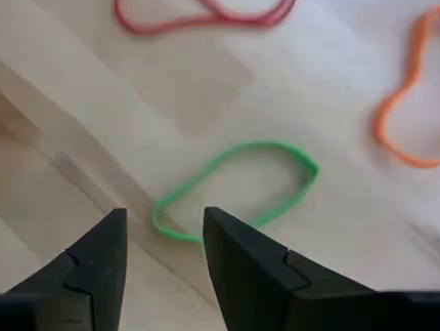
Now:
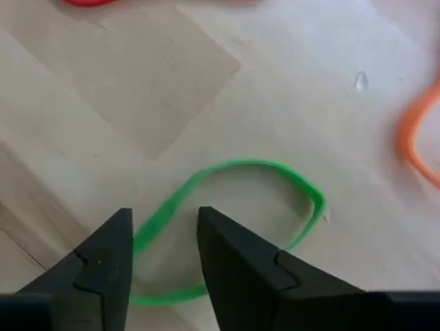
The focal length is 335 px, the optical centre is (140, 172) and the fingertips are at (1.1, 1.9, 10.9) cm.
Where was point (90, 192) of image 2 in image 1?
[145, 163]
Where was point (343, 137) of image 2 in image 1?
[332, 125]
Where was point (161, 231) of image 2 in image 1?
[191, 191]
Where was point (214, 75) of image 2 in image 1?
[236, 81]
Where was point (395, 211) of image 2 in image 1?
[372, 178]
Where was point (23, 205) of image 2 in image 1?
[97, 173]
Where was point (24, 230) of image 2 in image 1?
[97, 190]
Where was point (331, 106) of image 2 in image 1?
[323, 103]
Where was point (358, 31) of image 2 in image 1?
[343, 51]
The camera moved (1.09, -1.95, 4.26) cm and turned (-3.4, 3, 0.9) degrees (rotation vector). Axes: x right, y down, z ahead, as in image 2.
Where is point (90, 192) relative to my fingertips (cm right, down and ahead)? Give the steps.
Same point in image 1: (145, 163)
Lens distortion: small
Corrected for the turn = (145, 163) rotated by (3.4, -3, -0.9) degrees = (127, 143)
Disparity in y = 143 - 192 = -49 px
Pixels from centre = 143 - 172 = -29 px
Depth = (focal length * move down - pixels from centre * move ahead) / disparity = (335 * (-1.95) - (-29) * 4.26) / (-49) = (-653.25 - (-123.54)) / (-49) = -529.71 / (-49) = 10.8 cm
Right of the camera = (x - centre x) * depth / focal length = (90 - 140) * 10.8 / 335 = -1.6 cm
Down from the camera = (y - centre y) * depth / focal length = (192 - 172) * 10.8 / 335 = 0.6 cm
Offset = (right, down, depth) - fingertips = (-1.6, 0.6, 10.8) - (1.1, 1.9, 10.9) = (-2.7, -1.3, -0.1) cm
Would the fingertips close on that exact spot? maybe
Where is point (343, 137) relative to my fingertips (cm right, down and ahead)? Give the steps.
Same point in image 1: (332, 125)
Lens distortion: small
Corrected for the turn = (332, 125) rotated by (3.4, -3, -0.9) degrees = (310, 103)
Disparity in y = 103 - 137 = -34 px
Pixels from centre = 103 - 172 = -69 px
Depth = (focal length * move down - pixels from centre * move ahead) / disparity = (335 * (-1.95) - (-69) * 4.26) / (-34) = (-653.25 - (-293.94)) / (-34) = -359.31 / (-34) = 10.6 cm
Right of the camera = (x - centre x) * depth / focal length = (343 - 140) * 10.6 / 335 = 6.4 cm
Down from the camera = (y - centre y) * depth / focal length = (137 - 172) * 10.6 / 335 = -1.1 cm
Offset = (right, down, depth) - fingertips = (6.4, -1.1, 10.6) - (1.1, 1.9, 10.9) = (5.3, -3.0, -0.3) cm
Would the fingertips close on that exact spot? no
